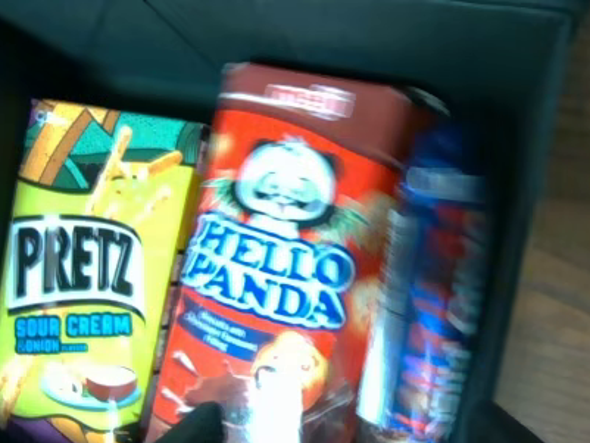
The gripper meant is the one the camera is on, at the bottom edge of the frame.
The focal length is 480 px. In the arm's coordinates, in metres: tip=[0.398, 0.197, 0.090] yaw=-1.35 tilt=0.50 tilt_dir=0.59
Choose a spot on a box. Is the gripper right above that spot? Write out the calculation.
Box: pixel (119, 53)
Going straight down, the gripper lands at: (377, 376)
Error right in the picture: about -0.099 m
Error up in the picture: about 0.117 m
Picture right, in the arm's axes = (cos(yaw), sin(yaw)) = (cos(-1.35), sin(-1.35)) = (0.219, -0.976)
Picture up, in the arm's axes = (-sin(yaw), cos(yaw)) = (0.976, 0.219)
Move = error right * picture right + error up * picture up = -0.099 * (0.219, -0.976) + 0.117 * (0.976, 0.219) = (0.093, 0.122) m
Target = tip + move = (0.398, 0.197) + (0.093, 0.122) = (0.491, 0.319) m
Length of the move = sqrt(0.093^2 + 0.122^2) = 0.153 m
Lined up (within 0.02 m)? 0.153 >= 0.02, so no
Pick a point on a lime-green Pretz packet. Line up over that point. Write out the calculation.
Lime-green Pretz packet: pixel (106, 183)
Going straight down, the gripper lands at: (377, 376)
Error right in the picture: about -0.105 m
Error up in the picture: about 0.069 m
Picture right, in the arm's axes = (cos(yaw), sin(yaw)) = (cos(-1.35), sin(-1.35)) = (0.219, -0.976)
Picture up, in the arm's axes = (-sin(yaw), cos(yaw)) = (0.976, 0.219)
Move = error right * picture right + error up * picture up = -0.105 * (0.219, -0.976) + 0.069 * (0.976, 0.219) = (0.044, 0.118) m
Target = tip + move = (0.398, 0.197) + (0.044, 0.118) = (0.442, 0.315) m
Length of the move = sqrt(0.044^2 + 0.118^2) = 0.126 m
Lined up before the move (within 0.02 m)? 0.126 >= 0.02, so no
